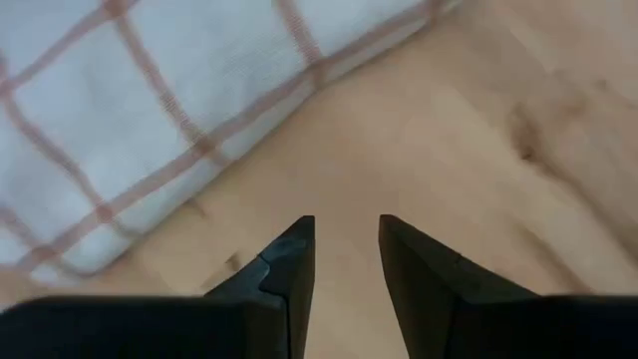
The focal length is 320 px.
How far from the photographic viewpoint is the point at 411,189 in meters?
0.159

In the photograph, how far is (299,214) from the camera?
16.2 cm

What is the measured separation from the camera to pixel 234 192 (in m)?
0.162

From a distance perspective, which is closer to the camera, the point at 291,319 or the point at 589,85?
the point at 291,319

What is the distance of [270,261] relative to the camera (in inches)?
2.84

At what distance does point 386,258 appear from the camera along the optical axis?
0.099 m

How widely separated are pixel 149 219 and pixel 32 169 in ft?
0.165

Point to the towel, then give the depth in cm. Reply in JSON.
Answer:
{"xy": [119, 119], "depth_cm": 12.9}

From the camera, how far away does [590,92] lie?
0.153 metres

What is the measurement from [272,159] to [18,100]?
0.347 ft

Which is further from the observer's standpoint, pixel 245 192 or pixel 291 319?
pixel 245 192

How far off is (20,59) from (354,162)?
0.480ft

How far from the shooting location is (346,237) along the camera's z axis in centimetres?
16.3

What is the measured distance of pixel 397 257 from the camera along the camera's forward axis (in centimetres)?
9.0

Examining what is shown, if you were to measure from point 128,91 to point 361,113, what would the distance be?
0.100 meters

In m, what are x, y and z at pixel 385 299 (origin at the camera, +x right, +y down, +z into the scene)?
(0.035, 0.062, 0.165)

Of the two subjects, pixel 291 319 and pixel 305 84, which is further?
pixel 305 84

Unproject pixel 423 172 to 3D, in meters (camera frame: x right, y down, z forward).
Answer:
(0.052, -0.003, 0.158)
